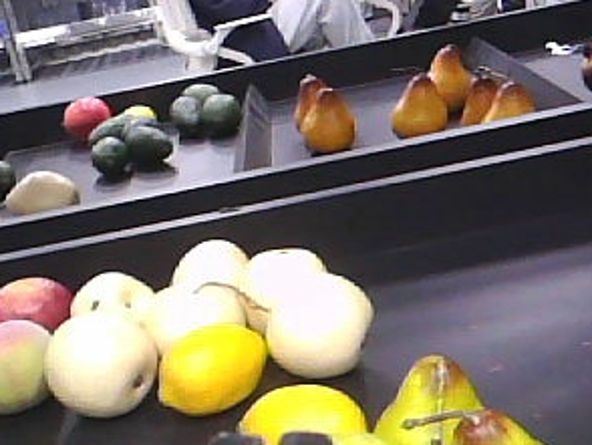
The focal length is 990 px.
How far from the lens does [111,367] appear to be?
74.4 centimetres

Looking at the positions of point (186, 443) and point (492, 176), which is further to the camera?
point (492, 176)

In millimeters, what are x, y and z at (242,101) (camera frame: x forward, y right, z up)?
(1745, -94, 211)

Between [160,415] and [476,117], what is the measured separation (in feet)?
2.13

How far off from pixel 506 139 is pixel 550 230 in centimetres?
15.5

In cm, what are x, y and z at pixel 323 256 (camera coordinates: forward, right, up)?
(100.3, 2.7, -3.5)

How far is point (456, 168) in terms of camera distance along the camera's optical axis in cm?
99.0

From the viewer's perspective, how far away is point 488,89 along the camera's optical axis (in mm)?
1238

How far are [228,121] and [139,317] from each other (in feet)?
2.56

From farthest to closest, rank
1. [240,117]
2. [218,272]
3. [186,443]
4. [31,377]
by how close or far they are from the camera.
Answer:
[240,117] > [218,272] > [31,377] > [186,443]

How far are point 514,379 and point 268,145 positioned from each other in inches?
32.30

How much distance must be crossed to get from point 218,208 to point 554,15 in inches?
36.54

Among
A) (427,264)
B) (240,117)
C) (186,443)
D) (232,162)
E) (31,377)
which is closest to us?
(186,443)

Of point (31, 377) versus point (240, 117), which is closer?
point (31, 377)

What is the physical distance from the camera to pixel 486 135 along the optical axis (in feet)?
3.59

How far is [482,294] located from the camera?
86.6 centimetres

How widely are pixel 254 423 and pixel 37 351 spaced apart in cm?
26.2

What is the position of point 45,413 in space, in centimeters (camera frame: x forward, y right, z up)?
(79.8, -20.3, -15.6)

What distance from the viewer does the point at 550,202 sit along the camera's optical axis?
1.00 metres

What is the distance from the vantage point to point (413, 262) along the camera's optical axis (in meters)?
0.96

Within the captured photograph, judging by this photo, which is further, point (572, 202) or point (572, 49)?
point (572, 49)

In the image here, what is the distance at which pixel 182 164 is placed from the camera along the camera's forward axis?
4.847 feet

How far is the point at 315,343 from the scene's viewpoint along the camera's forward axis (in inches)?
29.08
